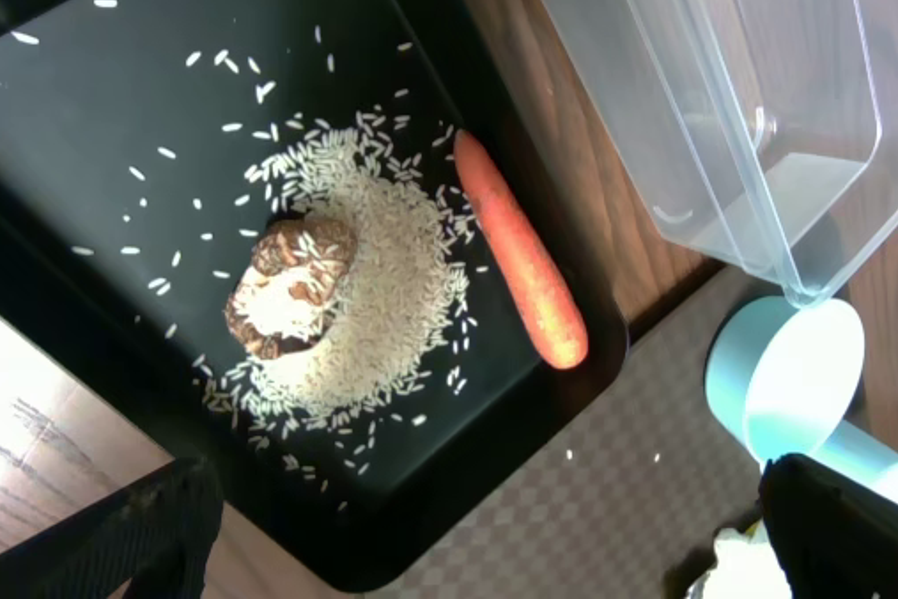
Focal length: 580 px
Operator: Please give the horizontal and the vertical move that line up the jaws with the black tray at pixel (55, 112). [millimeters]
Robot: Left 152mm / up 38mm.
Operator: Tell me the sideways distance I'd have to cover to line up with the carrot. [millimeters]
Robot: Right 22mm.
Operator: How much reach is still needed along the approach axis to get level with the carrot? [millimeters]
Robot: 184mm.
